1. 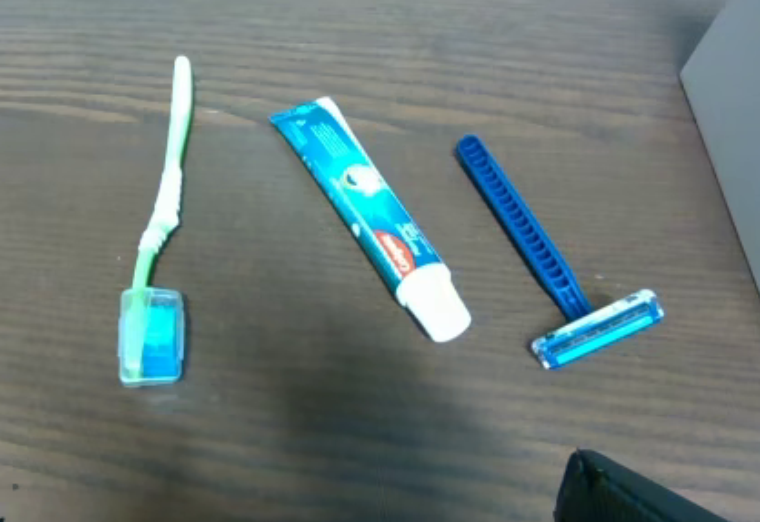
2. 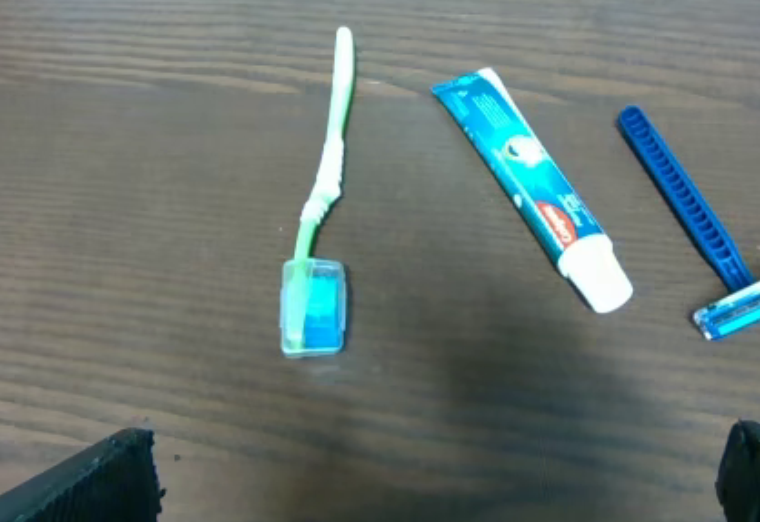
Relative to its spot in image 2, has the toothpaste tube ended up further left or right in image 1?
left
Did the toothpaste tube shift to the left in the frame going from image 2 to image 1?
yes
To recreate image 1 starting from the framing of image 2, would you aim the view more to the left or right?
right
